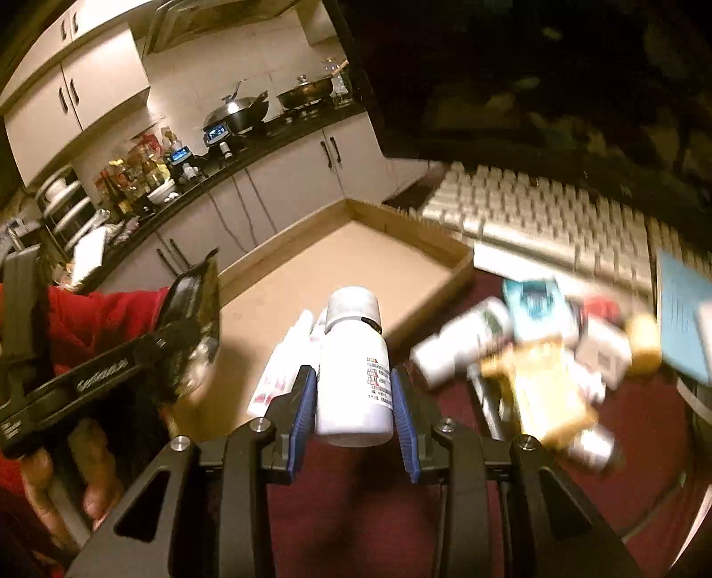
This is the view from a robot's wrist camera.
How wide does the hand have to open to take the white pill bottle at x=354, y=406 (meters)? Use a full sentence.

A gripper closing on the white pill bottle at x=354, y=406 needs an opening of about 0.031 m.

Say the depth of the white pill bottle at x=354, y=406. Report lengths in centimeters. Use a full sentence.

From the lens, the white pill bottle at x=354, y=406 is about 9.8 cm away.

